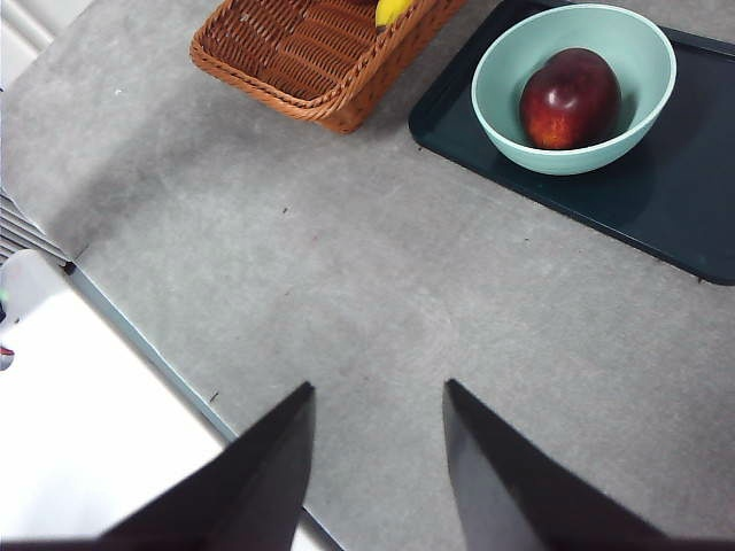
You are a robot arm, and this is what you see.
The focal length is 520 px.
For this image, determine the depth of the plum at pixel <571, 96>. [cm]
32
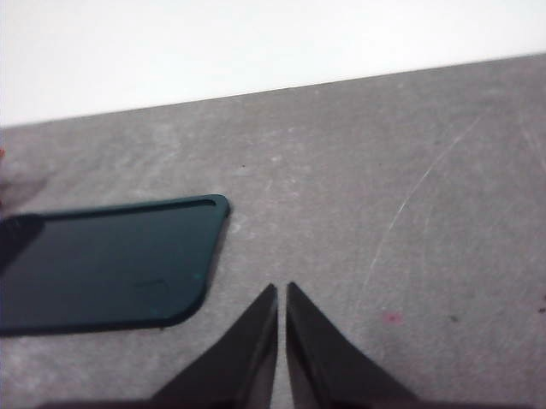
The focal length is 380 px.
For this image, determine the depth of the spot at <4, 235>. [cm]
42
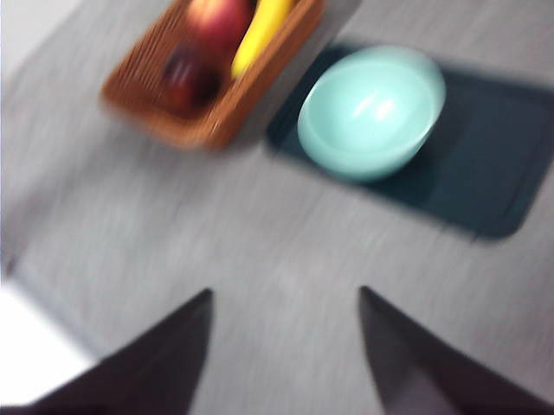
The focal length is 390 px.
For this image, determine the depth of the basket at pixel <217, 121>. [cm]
40
